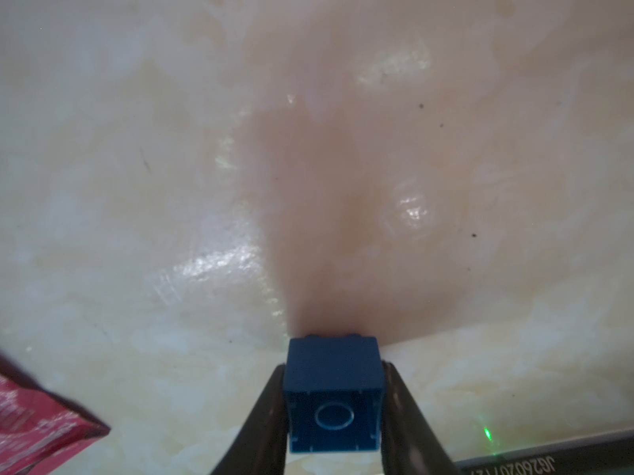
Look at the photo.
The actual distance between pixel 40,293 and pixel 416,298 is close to 133 mm.
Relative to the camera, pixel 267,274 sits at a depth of 94 mm.
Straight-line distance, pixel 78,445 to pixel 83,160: 121 mm.
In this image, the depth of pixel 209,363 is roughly 113 mm.
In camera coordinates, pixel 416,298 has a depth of 97 mm.
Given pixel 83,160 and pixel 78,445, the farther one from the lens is pixel 78,445.
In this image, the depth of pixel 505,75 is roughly 66 mm.
